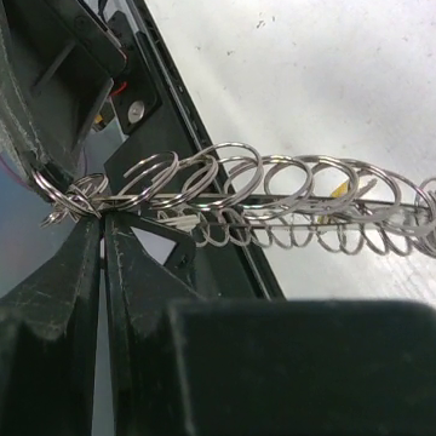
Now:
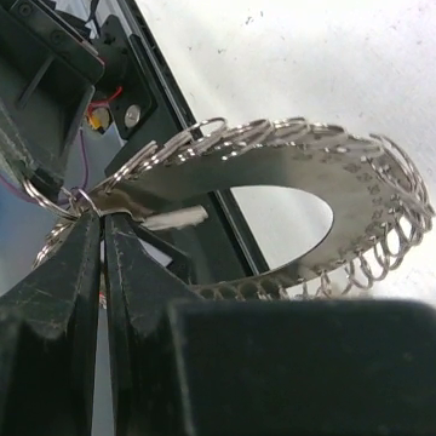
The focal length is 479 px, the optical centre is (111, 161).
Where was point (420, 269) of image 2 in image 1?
[421, 272]
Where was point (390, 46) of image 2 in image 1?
[401, 57]
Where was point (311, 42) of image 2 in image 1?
[322, 49]
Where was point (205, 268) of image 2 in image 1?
[204, 264]
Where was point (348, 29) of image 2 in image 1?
[360, 38]
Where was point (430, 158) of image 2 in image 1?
out of view
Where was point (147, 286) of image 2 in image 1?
on the gripper
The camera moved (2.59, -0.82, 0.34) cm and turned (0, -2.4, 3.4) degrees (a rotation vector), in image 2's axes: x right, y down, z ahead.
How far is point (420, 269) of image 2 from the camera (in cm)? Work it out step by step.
In image 1: (421, 272)
Lens distortion: too large to triangulate
Depth by eye: about 31.0 cm
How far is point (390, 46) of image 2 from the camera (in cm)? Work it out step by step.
In image 1: (401, 57)
Lens distortion: small
Without the rotation = (401, 57) rotated by (0, 2.4, -3.4) degrees = (422, 36)
Shift in x = 422 - 390 = 32 px
Pixels from centre = 422 - 111 = 311 px
Depth = (focal length * move right - pixels from centre * move ahead) / shift = (479 * 2.59 - 311 * 0.34) / 32 = (1240.61 - 105.74) / 32 = 1134.87 / 32 = 35.5 cm
